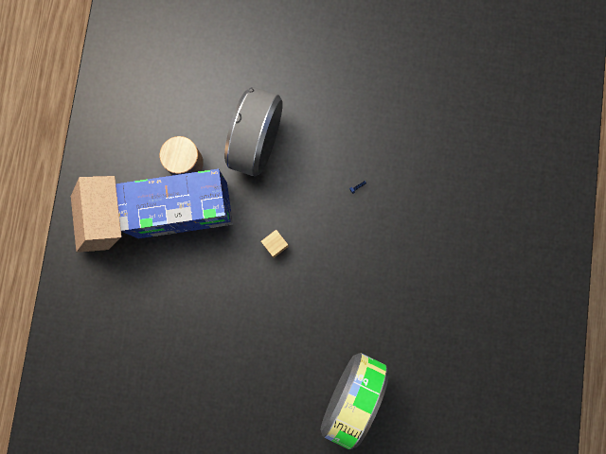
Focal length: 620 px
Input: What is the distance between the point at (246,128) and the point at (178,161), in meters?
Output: About 0.090 m.
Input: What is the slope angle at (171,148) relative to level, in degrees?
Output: About 0 deg.
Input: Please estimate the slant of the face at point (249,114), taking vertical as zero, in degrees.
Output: About 85 deg.
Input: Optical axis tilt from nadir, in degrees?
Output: About 8 deg.
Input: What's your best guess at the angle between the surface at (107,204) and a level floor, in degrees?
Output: About 26 deg.
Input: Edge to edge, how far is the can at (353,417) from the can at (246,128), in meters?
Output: About 0.201 m.
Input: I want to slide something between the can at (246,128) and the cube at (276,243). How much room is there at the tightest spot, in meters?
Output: About 0.058 m.
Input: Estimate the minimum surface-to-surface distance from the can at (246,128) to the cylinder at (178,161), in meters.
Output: About 0.030 m.
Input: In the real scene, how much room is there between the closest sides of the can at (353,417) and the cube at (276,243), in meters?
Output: About 0.127 m.
